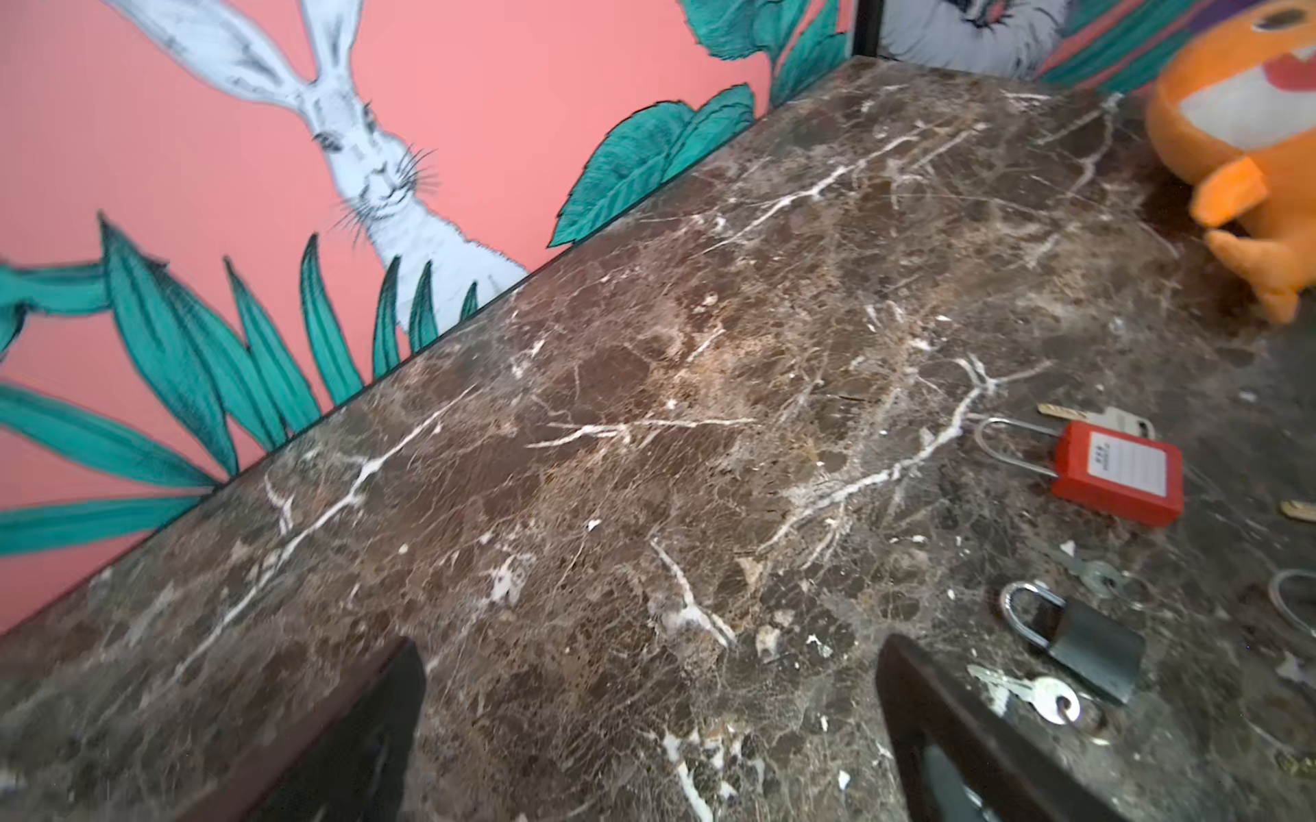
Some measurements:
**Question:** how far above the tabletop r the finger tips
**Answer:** 17.0 centimeters

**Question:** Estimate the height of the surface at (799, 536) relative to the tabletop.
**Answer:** 0.0 centimeters

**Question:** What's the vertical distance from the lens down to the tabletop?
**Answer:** 27.3 centimeters

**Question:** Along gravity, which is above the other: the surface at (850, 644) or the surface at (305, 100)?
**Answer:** the surface at (305, 100)

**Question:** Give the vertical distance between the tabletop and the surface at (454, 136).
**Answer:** 12.4 centimeters

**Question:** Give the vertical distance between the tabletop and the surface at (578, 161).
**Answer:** 5.1 centimeters

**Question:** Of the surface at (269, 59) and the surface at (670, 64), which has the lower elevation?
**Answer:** the surface at (670, 64)

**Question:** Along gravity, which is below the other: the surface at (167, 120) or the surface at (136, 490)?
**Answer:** the surface at (136, 490)

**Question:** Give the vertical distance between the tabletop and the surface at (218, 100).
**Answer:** 20.6 centimeters

